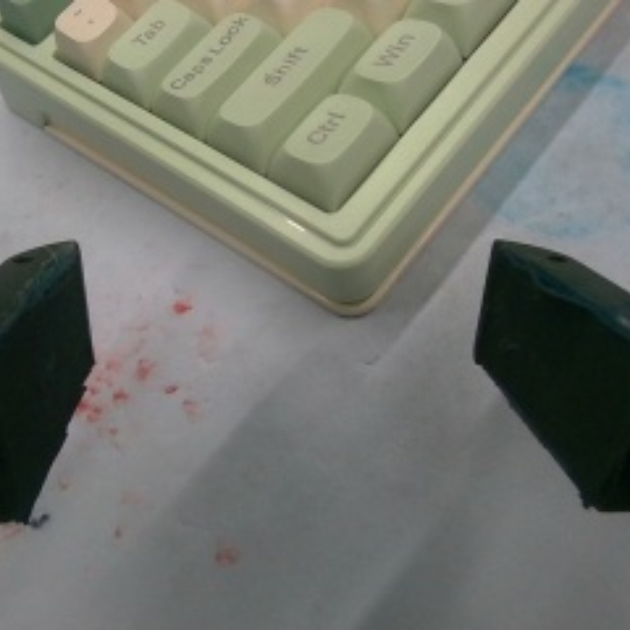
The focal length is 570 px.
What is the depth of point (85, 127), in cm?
15.3
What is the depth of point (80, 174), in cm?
17.1
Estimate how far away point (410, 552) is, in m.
0.10
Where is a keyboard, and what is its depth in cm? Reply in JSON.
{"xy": [305, 119], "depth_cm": 11.8}
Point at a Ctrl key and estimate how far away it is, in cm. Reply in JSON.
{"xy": [334, 150], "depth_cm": 11.1}
